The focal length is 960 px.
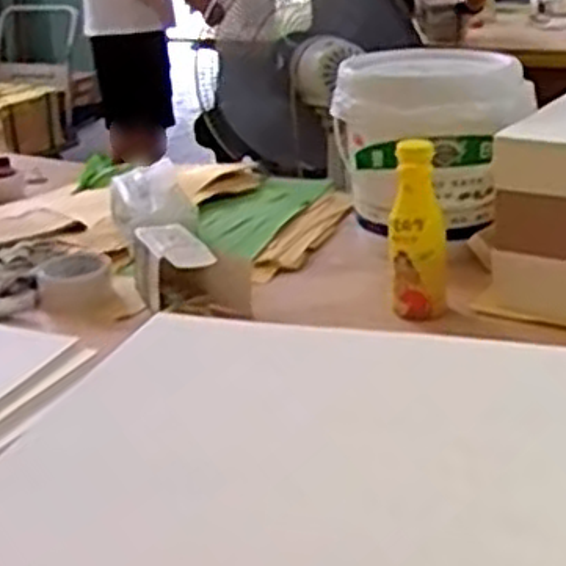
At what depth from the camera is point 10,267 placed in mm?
1275

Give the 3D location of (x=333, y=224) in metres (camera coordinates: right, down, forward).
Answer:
(0.073, -0.086, 1.393)

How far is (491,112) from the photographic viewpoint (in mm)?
1154

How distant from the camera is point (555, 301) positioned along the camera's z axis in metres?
1.114

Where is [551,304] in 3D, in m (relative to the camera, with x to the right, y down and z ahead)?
(0.310, 0.024, 1.116)

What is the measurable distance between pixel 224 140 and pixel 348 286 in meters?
1.001

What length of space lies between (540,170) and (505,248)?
114 millimetres

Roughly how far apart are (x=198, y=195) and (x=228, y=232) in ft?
0.387

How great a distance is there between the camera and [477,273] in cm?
123.3

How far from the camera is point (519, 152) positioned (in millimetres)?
1057

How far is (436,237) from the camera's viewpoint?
42.88 inches

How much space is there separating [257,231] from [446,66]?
0.357 metres

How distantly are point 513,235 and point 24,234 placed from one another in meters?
0.682

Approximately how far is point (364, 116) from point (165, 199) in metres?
0.284

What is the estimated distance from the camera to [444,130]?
1192 mm

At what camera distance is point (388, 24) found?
1871mm

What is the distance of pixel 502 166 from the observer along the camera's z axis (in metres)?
1.078

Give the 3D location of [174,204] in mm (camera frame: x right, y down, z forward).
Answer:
(-144, -106, 1285)

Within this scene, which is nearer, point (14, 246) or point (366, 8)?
point (14, 246)
